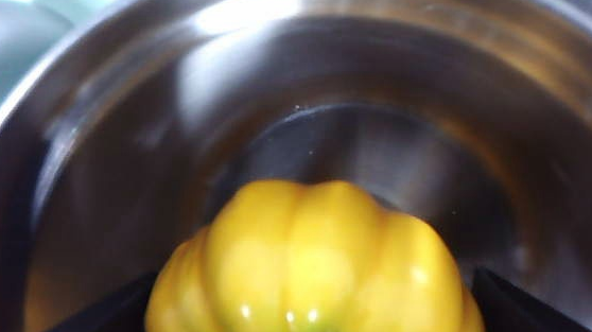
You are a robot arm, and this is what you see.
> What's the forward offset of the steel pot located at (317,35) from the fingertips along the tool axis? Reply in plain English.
The axial distance from the jaws to the steel pot located at (317,35) is 2.5 centimetres.
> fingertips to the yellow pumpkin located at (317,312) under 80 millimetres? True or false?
True
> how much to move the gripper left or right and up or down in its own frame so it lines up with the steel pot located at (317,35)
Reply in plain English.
The alignment correction needed for the steel pot located at (317,35) in the gripper's own frame is 0.1 centimetres to the left and 6.0 centimetres up.
